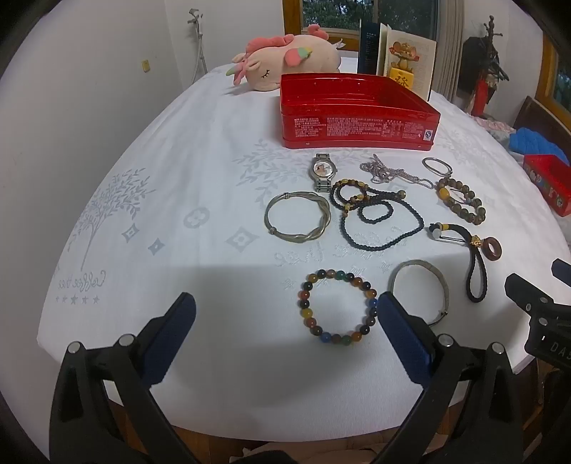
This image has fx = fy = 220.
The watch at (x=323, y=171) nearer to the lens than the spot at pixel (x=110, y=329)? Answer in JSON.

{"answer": false}

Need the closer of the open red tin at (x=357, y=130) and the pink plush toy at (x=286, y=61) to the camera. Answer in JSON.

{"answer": "open red tin"}

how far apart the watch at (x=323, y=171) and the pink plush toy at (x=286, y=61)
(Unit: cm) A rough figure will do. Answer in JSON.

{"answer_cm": 39}

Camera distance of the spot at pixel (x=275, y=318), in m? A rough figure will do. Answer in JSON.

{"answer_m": 0.16}

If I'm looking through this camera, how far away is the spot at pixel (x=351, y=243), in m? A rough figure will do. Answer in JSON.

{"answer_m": 0.20}

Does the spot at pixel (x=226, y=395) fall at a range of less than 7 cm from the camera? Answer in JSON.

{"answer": false}

